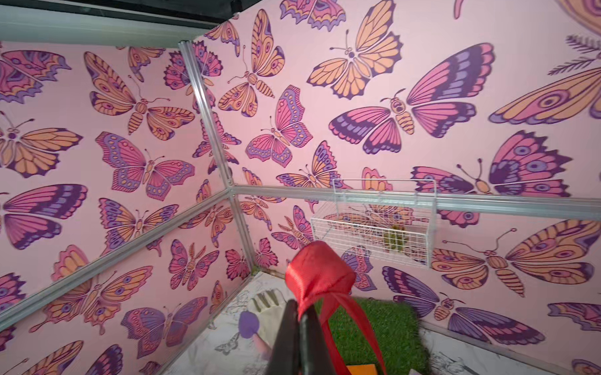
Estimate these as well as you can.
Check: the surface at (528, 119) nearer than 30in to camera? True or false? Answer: True
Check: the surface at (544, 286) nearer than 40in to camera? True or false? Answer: True
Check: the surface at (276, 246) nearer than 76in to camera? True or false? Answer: True
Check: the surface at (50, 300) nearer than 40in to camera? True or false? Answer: True
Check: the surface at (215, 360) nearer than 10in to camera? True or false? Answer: False
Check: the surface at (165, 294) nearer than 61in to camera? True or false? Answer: True
